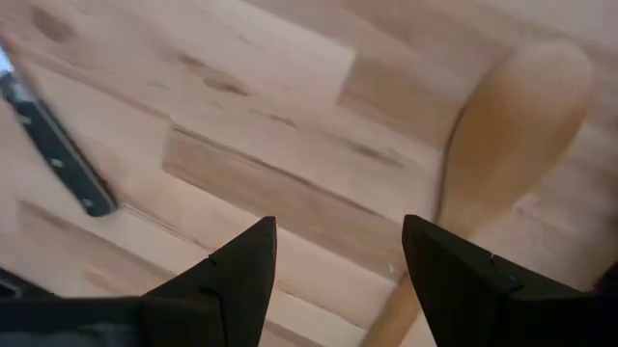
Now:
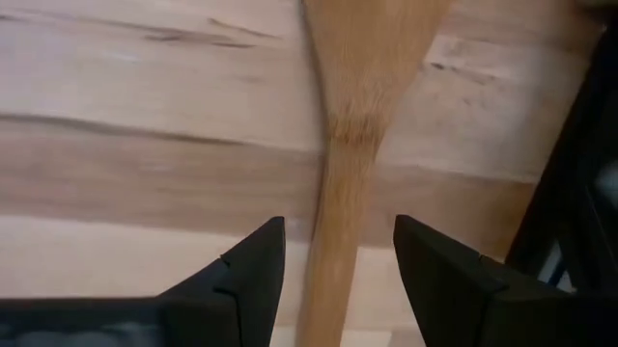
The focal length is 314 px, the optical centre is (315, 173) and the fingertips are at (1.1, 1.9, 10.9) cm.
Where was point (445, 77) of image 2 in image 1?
[523, 218]
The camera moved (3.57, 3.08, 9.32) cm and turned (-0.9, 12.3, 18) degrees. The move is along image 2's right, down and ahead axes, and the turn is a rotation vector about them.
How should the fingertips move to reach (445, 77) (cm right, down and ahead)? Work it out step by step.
Match in image 1: (523, 218)
Lens distortion: small
Corrected for the turn = (523, 218) rotated by (0.9, -12.3, -18) degrees = (440, 159)
Shift in y = 159 - 77 = 82 px
Pixels from centre = 159 - 173 = -14 px
Depth = (focal length * move down - pixels from centre * move ahead) / shift = (314 * 3.08 - (-14) * 9.32) / 82 = (967.12 - (-130.48)) / 82 = 1097.6 / 82 = 13.4 cm
Right of the camera = (x - centre x) * depth / focal length = (445 - 315) * 13.4 / 314 = 5.5 cm
Down from the camera = (y - centre y) * depth / focal length = (77 - 173) * 13.4 / 314 = -4.1 cm
From the fingertips = (right, down, depth) - fingertips = (5.5, -4.1, 13.4) - (1.1, 1.9, 10.9) = (4.4, -6.0, 2.5) cm
If I closed now, would that point be between the fingertips? no
